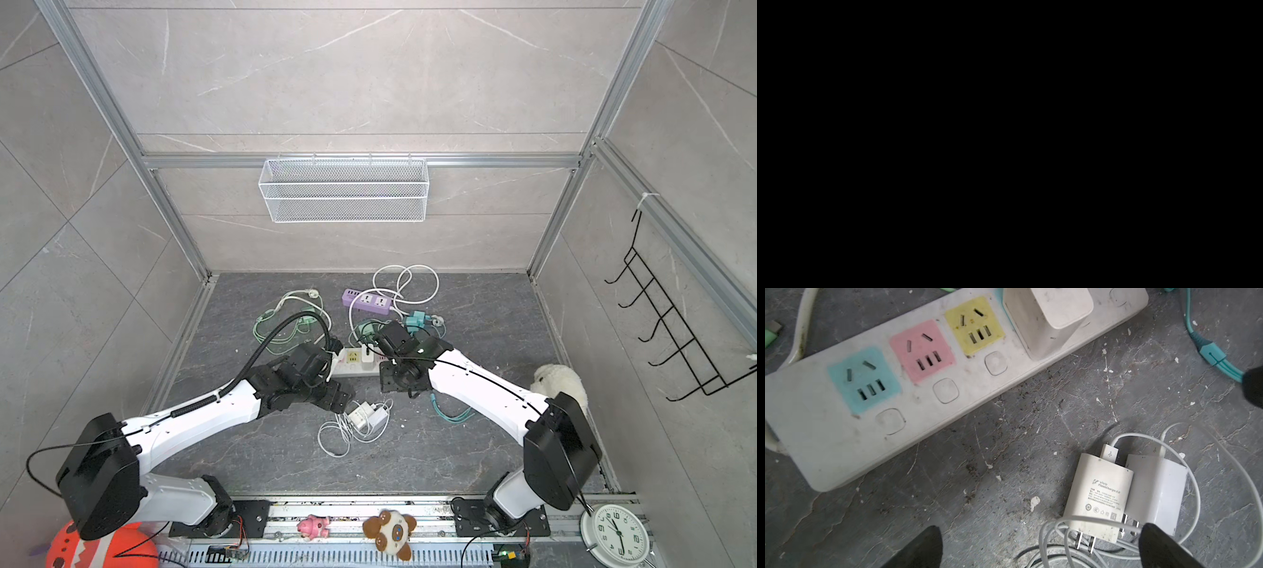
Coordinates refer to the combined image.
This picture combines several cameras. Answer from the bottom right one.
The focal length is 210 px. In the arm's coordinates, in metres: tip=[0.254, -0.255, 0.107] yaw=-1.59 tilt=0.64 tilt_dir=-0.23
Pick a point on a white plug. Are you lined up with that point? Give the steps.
White plug: pixel (1047, 300)
Going straight down, the gripper lands at: (1023, 498)
Offset right in the picture ≈ 0.006 m
Offset up in the picture ≈ 0.114 m
Picture right, in the arm's axes = (cos(yaw), sin(yaw)) = (cos(-1.59), sin(-1.59)) = (-0.019, -1.000)
Picture up, in the arm's axes = (-sin(yaw), cos(yaw)) = (1.000, -0.019)
Move = offset right · picture right + offset up · picture up = 0.006 · (-0.019, -1.000) + 0.114 · (1.000, -0.019) = (0.114, -0.008) m
Goal = tip + move = (0.254, -0.255) + (0.114, -0.008) = (0.368, -0.263) m
Length of the move = √(0.114² + (-0.008)²) = 0.114 m
Lined up (within 0.02 m)? 0.114 ≥ 0.02, so no
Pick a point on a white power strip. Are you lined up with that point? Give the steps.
White power strip: pixel (824, 423)
Going straight down, the gripper lands at: (1023, 498)
Offset right in the picture ≈ -0.134 m
Offset up in the picture ≈ 0.055 m
Picture right, in the arm's axes = (cos(yaw), sin(yaw)) = (cos(-1.59), sin(-1.59)) = (-0.019, -1.000)
Picture up, in the arm's axes = (-sin(yaw), cos(yaw)) = (1.000, -0.019)
Move = offset right · picture right + offset up · picture up = -0.134 · (-0.019, -1.000) + 0.055 · (1.000, -0.019) = (0.058, 0.133) m
Goal = tip + move = (0.254, -0.255) + (0.058, 0.133) = (0.312, -0.122) m
Length of the move = √(0.058² + 0.133²) = 0.145 m
Lined up (within 0.02 m)? 0.145 ≥ 0.02, so no
